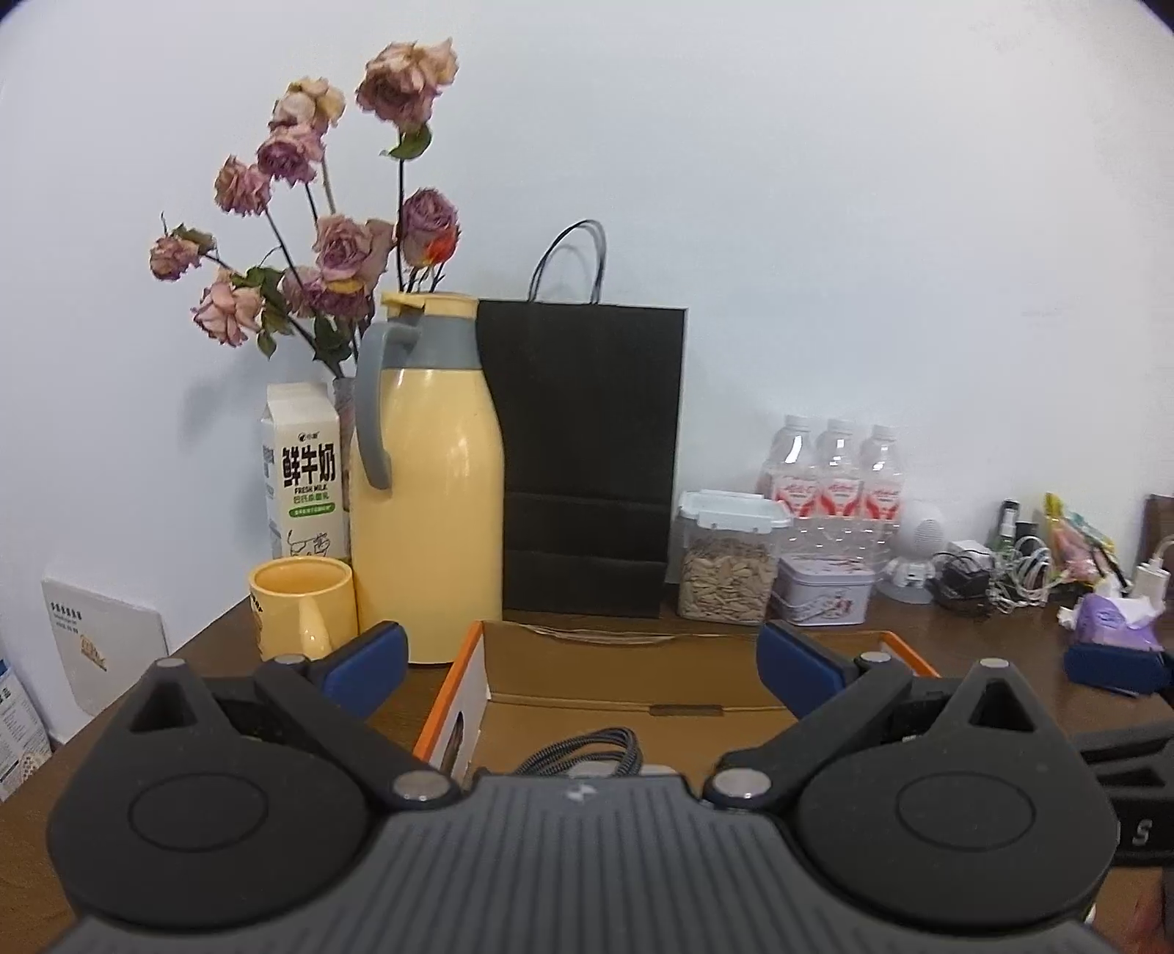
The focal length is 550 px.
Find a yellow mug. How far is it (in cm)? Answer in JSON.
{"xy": [303, 597], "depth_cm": 38.4}
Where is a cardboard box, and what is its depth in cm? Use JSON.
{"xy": [519, 687], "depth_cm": 39.9}
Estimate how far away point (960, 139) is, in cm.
55.3
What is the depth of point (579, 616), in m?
0.582
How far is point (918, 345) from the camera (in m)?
0.629
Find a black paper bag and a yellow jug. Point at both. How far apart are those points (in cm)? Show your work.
Black paper bag: at (585, 382), depth ≈ 54.7 cm
Yellow jug: at (425, 455), depth ≈ 41.6 cm
Difference in the image plane ≈ 14.9 cm
Depth difference = 54.7 - 41.6 = 13.1 cm
Distance = sqrt(difference in the image plane^2 + depth difference^2) = sqrt(14.9^2 + 13.1^2) = 19.8 cm
